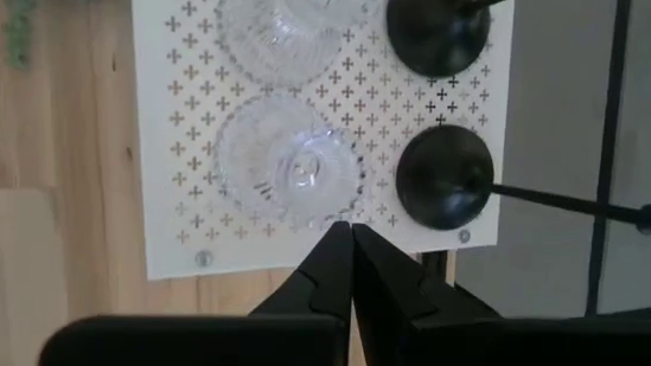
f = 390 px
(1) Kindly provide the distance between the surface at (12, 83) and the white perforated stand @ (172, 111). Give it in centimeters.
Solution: In the real scene, the surface at (12, 83) and the white perforated stand @ (172, 111) are separated by 20.3 cm, point to point.
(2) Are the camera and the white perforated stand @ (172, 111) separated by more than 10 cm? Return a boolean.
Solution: true
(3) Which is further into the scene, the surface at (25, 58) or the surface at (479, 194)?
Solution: Comparing how far the surface at (25, 58) and the surface at (479, 194) are from the camera, the farther is the surface at (25, 58).
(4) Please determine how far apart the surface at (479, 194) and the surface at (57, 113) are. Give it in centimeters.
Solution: In the real scene, the surface at (479, 194) and the surface at (57, 113) are separated by 33.2 cm, point to point.
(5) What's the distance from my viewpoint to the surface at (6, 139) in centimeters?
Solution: In this image, the depth of the surface at (6, 139) is roughly 30.5 cm.
